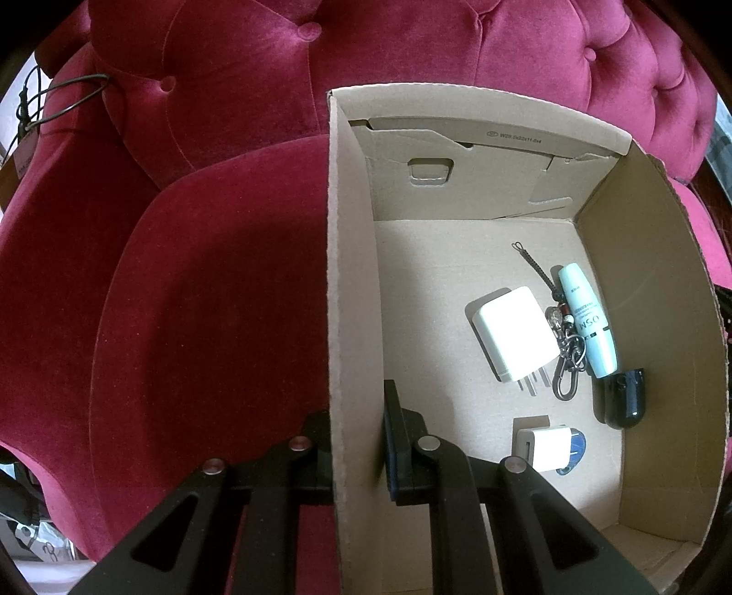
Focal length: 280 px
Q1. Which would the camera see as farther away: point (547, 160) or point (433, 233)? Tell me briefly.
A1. Point (433, 233) is farther.

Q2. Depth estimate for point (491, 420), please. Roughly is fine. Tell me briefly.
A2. The depth is 6 inches.

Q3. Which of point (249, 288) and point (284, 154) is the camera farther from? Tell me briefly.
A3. Point (284, 154) is further.

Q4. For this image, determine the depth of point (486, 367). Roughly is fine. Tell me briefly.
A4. Estimated at 7 inches.

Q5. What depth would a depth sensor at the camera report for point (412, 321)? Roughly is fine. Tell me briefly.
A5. Looks like 7 inches.

